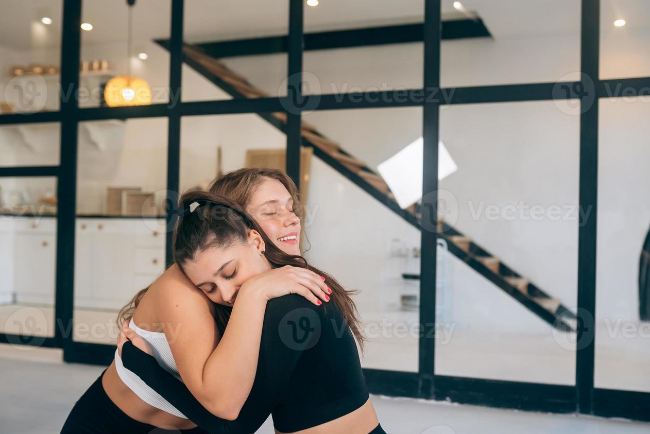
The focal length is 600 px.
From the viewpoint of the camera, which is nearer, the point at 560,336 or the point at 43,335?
the point at 560,336

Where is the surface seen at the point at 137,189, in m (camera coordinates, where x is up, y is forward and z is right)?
(0.21, 4.68, -1.46)

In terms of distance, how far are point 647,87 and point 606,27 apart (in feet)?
1.46

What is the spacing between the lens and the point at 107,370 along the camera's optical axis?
1750mm

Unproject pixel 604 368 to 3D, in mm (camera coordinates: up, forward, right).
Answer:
(-907, 3530, 1678)

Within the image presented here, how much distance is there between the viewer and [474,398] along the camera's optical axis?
147 inches

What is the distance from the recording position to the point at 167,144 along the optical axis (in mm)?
4569

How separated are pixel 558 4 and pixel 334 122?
1606mm

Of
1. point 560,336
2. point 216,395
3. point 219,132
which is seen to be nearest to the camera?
point 216,395

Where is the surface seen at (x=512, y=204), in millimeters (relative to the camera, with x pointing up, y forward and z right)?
(79, 3774, 1194)

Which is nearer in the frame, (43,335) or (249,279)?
(249,279)

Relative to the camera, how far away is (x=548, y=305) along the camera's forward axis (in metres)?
3.66

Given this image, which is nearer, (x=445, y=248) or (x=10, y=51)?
(x=445, y=248)

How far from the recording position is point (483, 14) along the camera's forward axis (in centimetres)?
389

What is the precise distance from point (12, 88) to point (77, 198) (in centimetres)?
119

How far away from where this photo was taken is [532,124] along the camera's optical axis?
375cm

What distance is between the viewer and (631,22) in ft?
11.7

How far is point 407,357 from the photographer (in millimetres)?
3908

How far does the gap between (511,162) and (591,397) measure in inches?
59.2

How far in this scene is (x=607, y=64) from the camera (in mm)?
3586

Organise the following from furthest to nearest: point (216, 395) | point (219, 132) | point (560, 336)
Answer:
point (219, 132)
point (560, 336)
point (216, 395)

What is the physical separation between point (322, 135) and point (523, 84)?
4.45 feet

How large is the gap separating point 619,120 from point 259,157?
2.38 m
